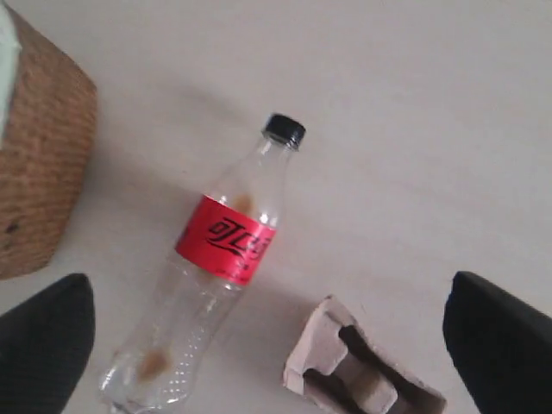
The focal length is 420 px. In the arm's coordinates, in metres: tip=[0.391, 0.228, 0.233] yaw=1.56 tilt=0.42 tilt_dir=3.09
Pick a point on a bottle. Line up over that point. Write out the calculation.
Bottle: at (222, 243)
Where the gripper would land: (263, 250)
Gap right in the picture ≈ -0.028 m
Gap up in the picture ≈ 0.005 m
Picture right, in the arm's axes = (cos(yaw), sin(yaw)) = (cos(1.56), sin(1.56)) = (0.011, 1.000)
Picture up, in the arm's axes = (-sin(yaw), cos(yaw)) = (-1.000, 0.011)
Move = gap right * picture right + gap up * picture up = -0.028 * (0.011, 1.000) + 0.005 * (-1.000, 0.011) = (-0.005, -0.028) m
Target = tip + move = (0.391, 0.228) + (-0.005, -0.028) = (0.386, 0.200) m
Distance to move = sqrt((-0.005)^2 + (-0.028)^2) = 0.028 m
Lined up before the move (within 0.02 m)? 0.028 >= 0.02, so no
